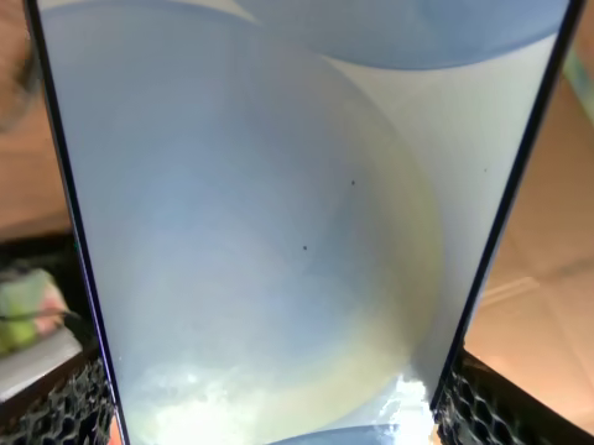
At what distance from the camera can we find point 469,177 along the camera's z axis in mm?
68

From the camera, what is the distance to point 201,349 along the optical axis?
8.3cm

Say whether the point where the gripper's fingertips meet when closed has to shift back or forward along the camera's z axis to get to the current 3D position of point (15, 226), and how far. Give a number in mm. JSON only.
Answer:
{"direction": "forward", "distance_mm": 297}

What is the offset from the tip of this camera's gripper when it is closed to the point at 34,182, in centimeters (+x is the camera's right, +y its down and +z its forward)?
(-21.1, -6.7, 22.4)

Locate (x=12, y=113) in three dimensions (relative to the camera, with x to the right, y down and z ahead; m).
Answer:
(-0.162, -0.062, 0.222)

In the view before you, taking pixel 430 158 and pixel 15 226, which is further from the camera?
pixel 15 226

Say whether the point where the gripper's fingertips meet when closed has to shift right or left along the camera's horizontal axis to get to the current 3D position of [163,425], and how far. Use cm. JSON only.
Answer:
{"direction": "left", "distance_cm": 2.8}

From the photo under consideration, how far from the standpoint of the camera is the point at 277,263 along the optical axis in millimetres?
75

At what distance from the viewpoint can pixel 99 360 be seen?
0.082 metres

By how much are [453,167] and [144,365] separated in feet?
0.241

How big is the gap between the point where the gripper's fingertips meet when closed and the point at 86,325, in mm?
491

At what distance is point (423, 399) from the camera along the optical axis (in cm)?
9.0

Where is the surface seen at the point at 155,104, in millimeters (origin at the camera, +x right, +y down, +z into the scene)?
(-22, -18, 62)

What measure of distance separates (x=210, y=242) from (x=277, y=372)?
3.4cm

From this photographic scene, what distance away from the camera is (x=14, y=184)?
12.07 inches

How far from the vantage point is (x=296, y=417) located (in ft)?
0.304

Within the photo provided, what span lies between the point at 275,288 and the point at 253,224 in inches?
0.56

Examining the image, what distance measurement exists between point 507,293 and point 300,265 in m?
0.933

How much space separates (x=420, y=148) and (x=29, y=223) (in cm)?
44.9

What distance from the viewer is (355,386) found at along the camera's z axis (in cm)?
8.8

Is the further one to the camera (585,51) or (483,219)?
(585,51)

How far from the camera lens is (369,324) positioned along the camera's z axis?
81mm

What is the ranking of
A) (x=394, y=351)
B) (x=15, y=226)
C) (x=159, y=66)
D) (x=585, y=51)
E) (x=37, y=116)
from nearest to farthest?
1. (x=159, y=66)
2. (x=394, y=351)
3. (x=37, y=116)
4. (x=15, y=226)
5. (x=585, y=51)

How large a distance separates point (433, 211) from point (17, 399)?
0.077 metres

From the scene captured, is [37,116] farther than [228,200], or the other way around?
[37,116]

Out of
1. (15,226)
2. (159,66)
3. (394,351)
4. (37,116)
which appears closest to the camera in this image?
(159,66)

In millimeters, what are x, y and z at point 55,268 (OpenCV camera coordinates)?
(-295, 57, 477)
